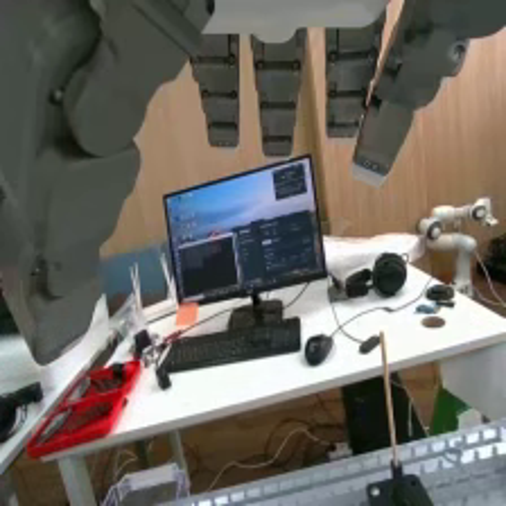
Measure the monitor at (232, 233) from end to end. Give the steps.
True size ≈ 53.0 cm
Endpoints: (171, 245), (317, 218)
Size in the image = √((317 - 171)² + (245 - 218)²) = 148 px
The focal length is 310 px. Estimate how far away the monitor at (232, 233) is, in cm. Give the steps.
Depth = focal length · true size / size in the image = 310 · 53.0 / 148 = 111.0 cm
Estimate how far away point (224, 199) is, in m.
1.099
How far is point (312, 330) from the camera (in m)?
0.960
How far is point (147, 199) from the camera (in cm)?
270.1
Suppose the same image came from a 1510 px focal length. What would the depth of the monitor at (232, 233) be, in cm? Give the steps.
Depth = focal length · true size / size in the image = 1510 · 53.0 / 148 = 540.7 cm
